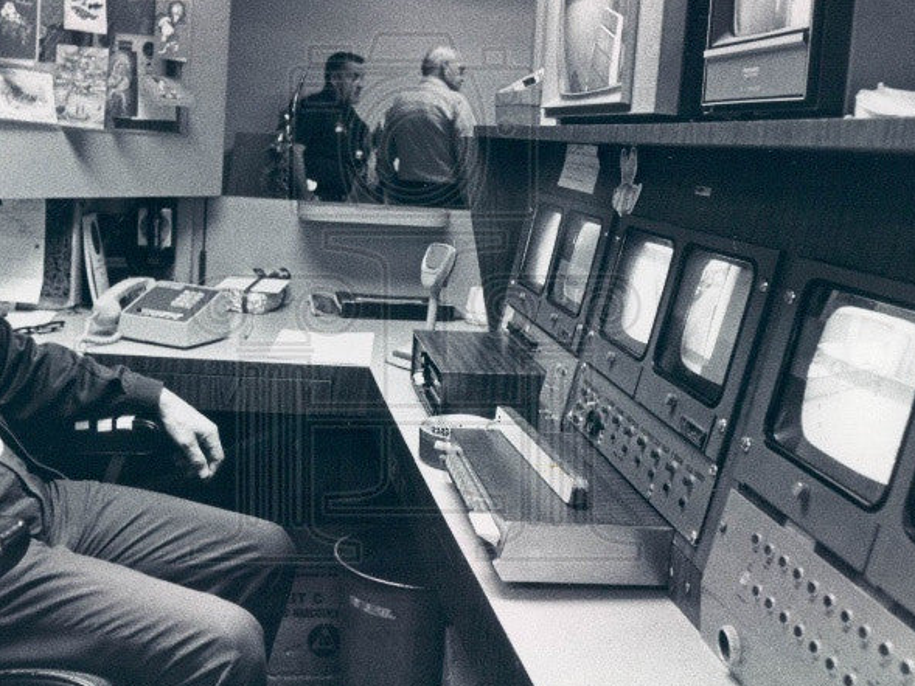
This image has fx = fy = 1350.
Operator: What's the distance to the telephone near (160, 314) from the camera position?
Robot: 2.29m
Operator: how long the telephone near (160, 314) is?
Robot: 0.24m
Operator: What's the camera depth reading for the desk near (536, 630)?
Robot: 1.71m
